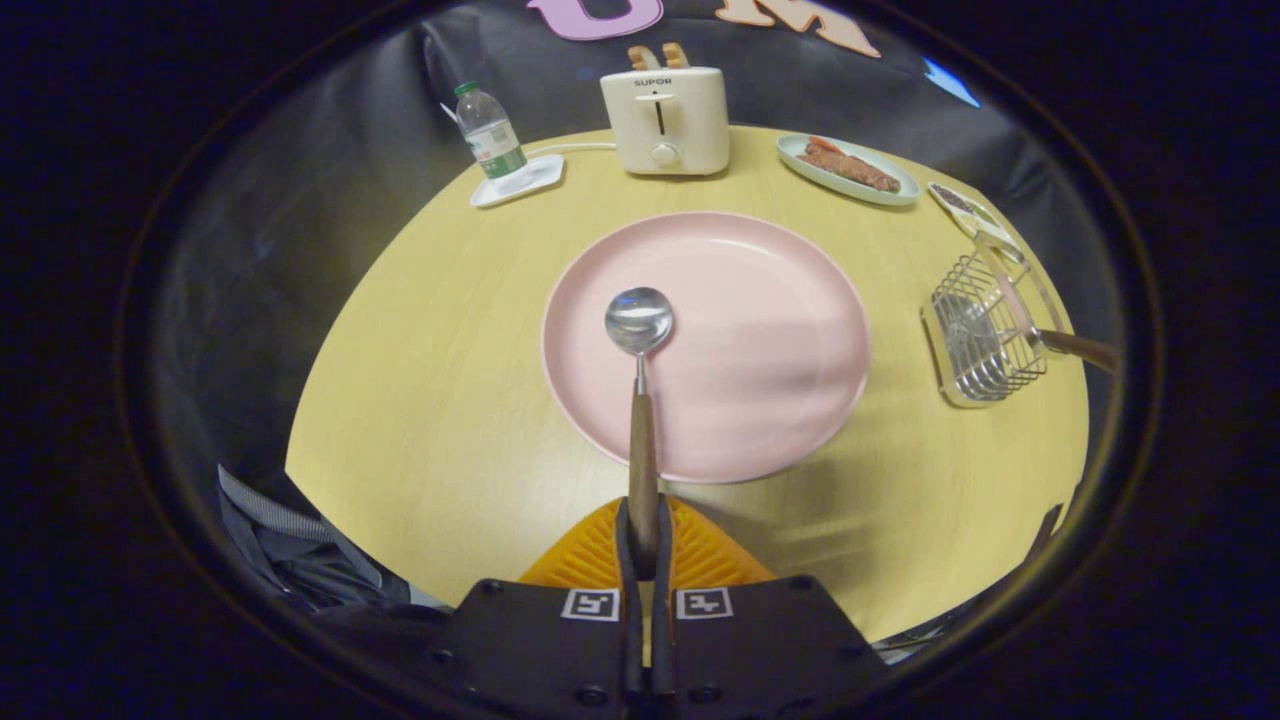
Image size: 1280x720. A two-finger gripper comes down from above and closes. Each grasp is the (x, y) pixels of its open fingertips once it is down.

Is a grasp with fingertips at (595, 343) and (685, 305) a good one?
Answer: Yes

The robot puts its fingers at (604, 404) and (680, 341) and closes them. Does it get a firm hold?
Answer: No

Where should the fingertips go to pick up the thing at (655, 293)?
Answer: [[591, 332], [687, 311]]

